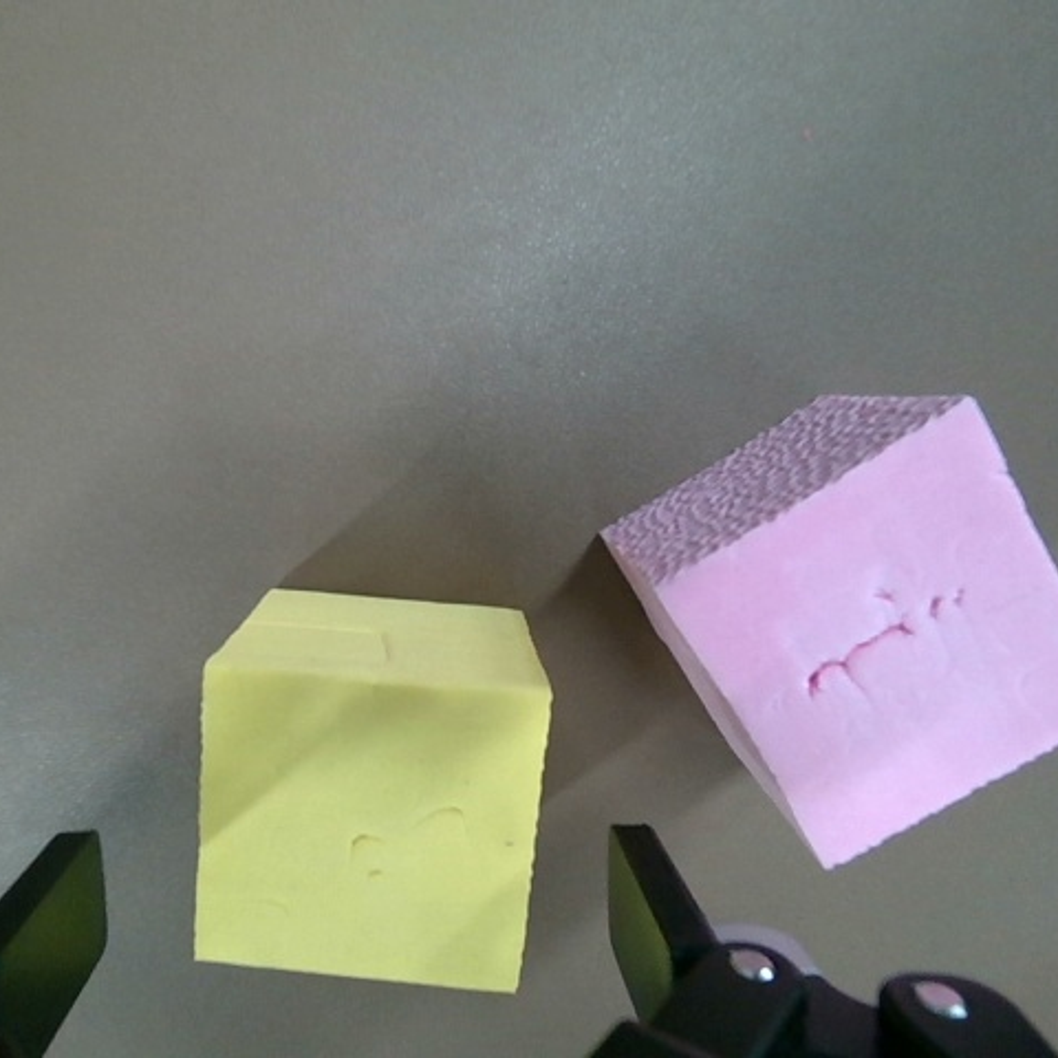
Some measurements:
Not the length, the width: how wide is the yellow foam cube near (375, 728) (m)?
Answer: The yellow foam cube near (375, 728): about 0.06 metres.
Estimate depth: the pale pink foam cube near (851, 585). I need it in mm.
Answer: Roughly 143 millimetres from the viewpoint.
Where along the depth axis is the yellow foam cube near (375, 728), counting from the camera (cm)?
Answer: Estimated at 15 centimetres.
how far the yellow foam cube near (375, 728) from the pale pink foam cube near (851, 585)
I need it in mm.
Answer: Best guess: 85 millimetres.
